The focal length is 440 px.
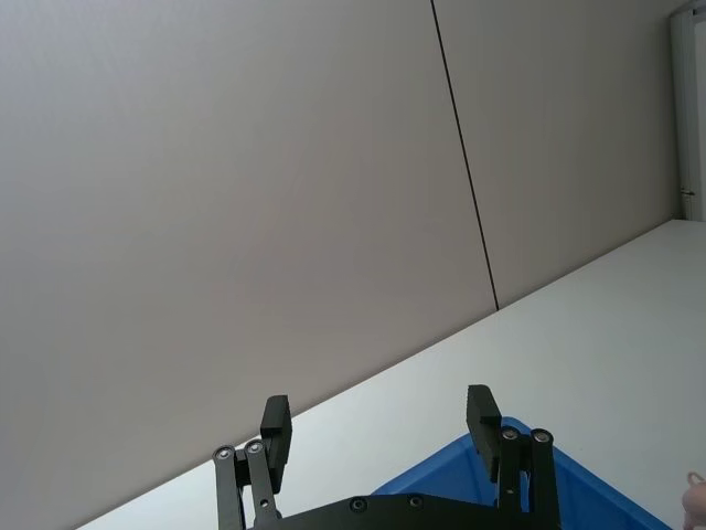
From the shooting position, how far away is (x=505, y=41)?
60.6 centimetres

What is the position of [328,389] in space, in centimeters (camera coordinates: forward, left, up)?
(59.3, 3.7, -17.8)

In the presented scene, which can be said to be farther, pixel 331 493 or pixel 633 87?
pixel 633 87

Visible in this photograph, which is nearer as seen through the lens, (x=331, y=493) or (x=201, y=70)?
(x=331, y=493)

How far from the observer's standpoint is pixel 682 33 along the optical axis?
68.2 centimetres

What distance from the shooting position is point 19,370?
1.444 feet

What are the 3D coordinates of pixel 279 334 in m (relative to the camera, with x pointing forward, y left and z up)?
(0.552, 0.096, -0.096)

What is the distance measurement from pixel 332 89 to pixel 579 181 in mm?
438

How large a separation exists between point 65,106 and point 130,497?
44.2 centimetres

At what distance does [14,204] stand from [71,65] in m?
0.148

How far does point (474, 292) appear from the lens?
0.663 metres

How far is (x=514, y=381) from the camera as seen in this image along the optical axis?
20.61 inches

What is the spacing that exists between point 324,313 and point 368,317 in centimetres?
6.5

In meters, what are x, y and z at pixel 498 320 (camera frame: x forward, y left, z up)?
(0.657, -0.216, -0.094)

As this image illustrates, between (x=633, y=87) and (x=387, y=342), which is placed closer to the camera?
(x=387, y=342)

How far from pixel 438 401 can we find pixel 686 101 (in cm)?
65.3

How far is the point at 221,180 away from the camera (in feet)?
1.630

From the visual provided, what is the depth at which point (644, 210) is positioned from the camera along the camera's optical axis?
0.775m

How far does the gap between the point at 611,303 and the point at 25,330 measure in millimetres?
728

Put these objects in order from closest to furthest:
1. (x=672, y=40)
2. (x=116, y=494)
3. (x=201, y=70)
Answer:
(x=201, y=70), (x=116, y=494), (x=672, y=40)

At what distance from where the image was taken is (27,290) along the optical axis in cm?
43.3

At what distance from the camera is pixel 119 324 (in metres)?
0.473

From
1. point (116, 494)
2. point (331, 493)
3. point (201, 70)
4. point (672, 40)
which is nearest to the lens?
point (331, 493)
